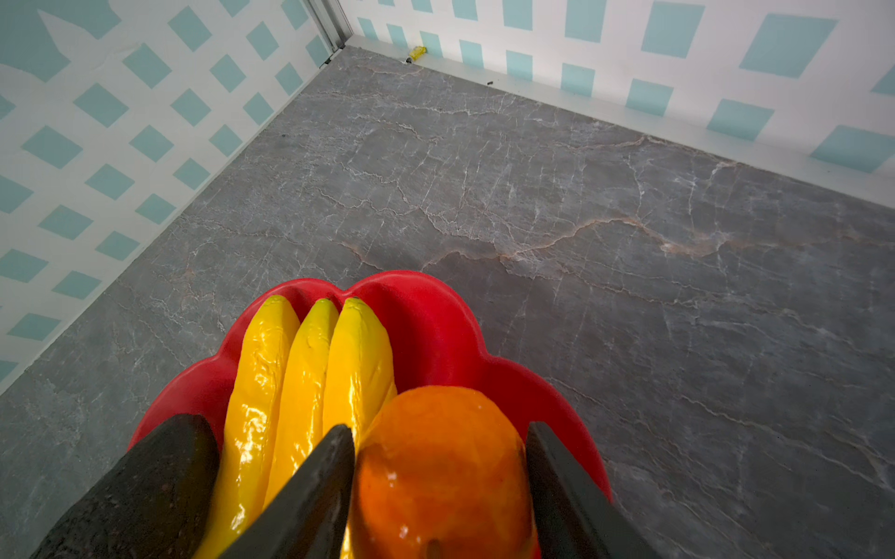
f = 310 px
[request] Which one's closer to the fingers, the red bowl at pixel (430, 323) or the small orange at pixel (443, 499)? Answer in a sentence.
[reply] The closer one is the small orange.
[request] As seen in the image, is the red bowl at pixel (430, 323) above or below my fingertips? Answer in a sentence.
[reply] The red bowl at pixel (430, 323) appears above the fingertips in the image.
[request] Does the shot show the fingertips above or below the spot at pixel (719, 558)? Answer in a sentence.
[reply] In the shot, the fingertips are above the spot at pixel (719, 558).
